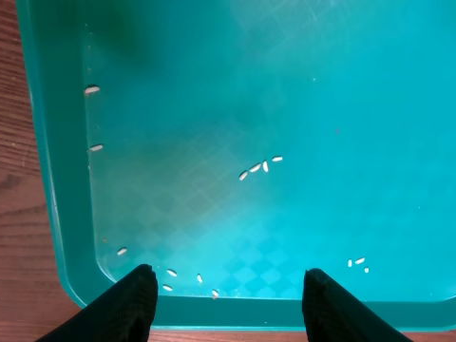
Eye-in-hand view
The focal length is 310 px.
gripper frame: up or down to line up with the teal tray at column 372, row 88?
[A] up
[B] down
A
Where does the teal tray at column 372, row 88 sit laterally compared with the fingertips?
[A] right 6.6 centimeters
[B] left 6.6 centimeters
A
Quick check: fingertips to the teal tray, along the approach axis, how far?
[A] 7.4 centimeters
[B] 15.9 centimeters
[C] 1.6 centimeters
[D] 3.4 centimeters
A
